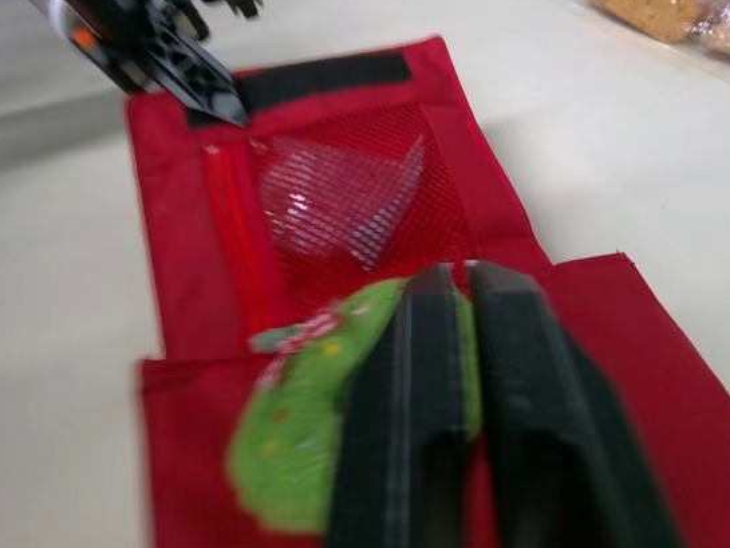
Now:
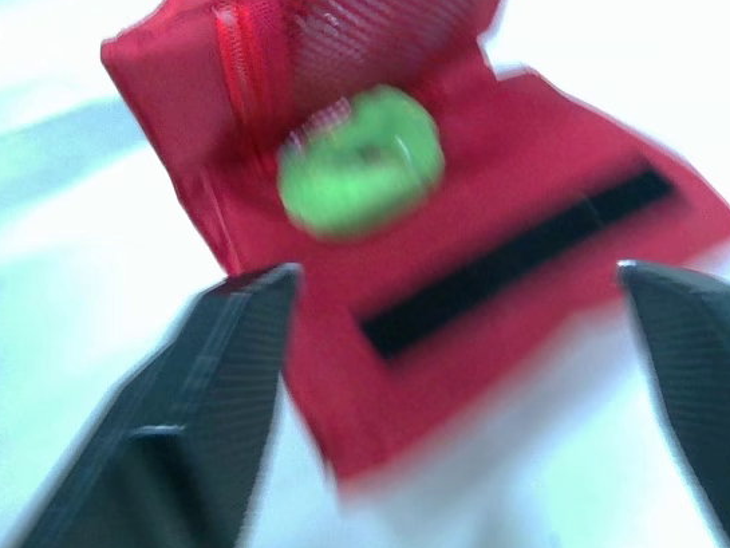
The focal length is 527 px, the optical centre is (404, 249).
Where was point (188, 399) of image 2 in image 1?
on the gripper
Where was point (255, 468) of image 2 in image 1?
on the gripper
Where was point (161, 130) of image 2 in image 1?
moved
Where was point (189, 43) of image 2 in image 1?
moved
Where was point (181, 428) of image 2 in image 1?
on the gripper
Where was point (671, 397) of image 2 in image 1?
on the gripper
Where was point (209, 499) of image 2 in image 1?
on the gripper
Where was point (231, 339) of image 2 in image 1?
on the gripper
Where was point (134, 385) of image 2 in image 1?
on the gripper
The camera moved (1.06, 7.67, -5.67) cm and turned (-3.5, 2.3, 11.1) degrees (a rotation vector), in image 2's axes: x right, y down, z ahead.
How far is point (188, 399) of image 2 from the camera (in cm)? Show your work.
Same point in image 1: it moves with the camera, so can't triangulate
Depth by eye ≈ 6.1 cm
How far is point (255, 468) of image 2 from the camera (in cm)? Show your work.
Same point in image 1: it moves with the camera, so can't triangulate
Depth by eye ≈ 7.5 cm
